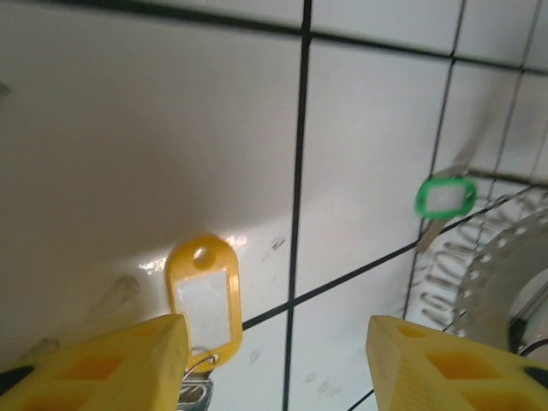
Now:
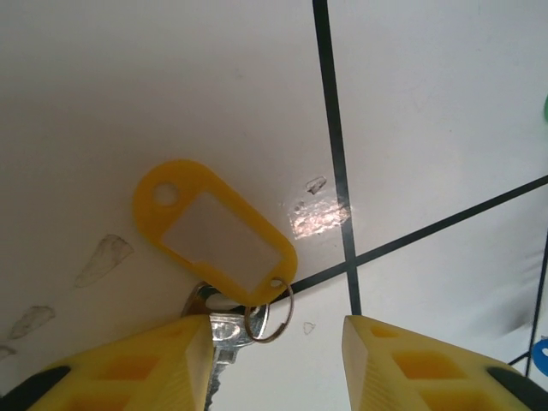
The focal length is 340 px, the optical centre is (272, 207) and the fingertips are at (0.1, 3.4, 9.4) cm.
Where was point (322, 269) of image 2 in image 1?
[271, 307]
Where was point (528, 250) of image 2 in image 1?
[397, 298]
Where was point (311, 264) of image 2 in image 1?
[265, 302]
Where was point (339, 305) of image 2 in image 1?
[279, 337]
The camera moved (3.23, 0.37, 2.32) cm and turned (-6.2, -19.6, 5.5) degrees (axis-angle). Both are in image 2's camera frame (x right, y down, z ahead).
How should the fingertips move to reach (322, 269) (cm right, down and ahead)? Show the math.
Match in image 1: (271, 307)
Lens distortion: small
Corrected for the turn = (271, 307) rotated by (6.2, 19.6, -5.5) degrees = (399, 267)
Disparity in x = 399 - 322 = 77 px
Pixels from centre = 399 - 272 = 127 px
Depth = (focal length * move right - pixels from centre * move ahead) / disparity = (340 * 3.23 - 127 * 2.32) / 77 = (1098.2 - 294.64) / 77 = 803.56 / 77 = 10.4 cm
Right of the camera = (x - centre x) * depth / focal length = (322 - 272) * 10.4 / 340 = 1.5 cm
Down from the camera = (y - centre y) * depth / focal length = (269 - 207) * 10.4 / 340 = 1.9 cm
From the fingertips = (right, down, depth) - fingertips = (1.5, 1.9, 10.4) - (0.1, 3.4, 9.4) = (1.4, -1.5, 1.0) cm
Would closing now pinch that exact spot? no
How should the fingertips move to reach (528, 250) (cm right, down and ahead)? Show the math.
Match in image 1: (397, 298)
Lens distortion: small
Corrected for the turn = (397, 298) rotated by (6.2, 19.6, -5.5) degrees = (558, 254)
Disparity in x = 558 - 528 = 30 px
Pixels from centre = 558 - 272 = 286 px
Depth = (focal length * move right - pixels from centre * move ahead) / disparity = (340 * 3.23 - 286 * 2.32) / 30 = (1098.2 - 663.52) / 30 = 434.68 / 30 = 14.5 cm
Right of the camera ~ 11.1 cm
Down from the camera ~ 1.9 cm
From the fingertips = (right, down, depth) - fingertips = (11.1, 1.9, 14.5) - (0.1, 3.4, 9.4) = (11.0, -1.5, 5.1) cm
Would closing now pinch that exact spot? no
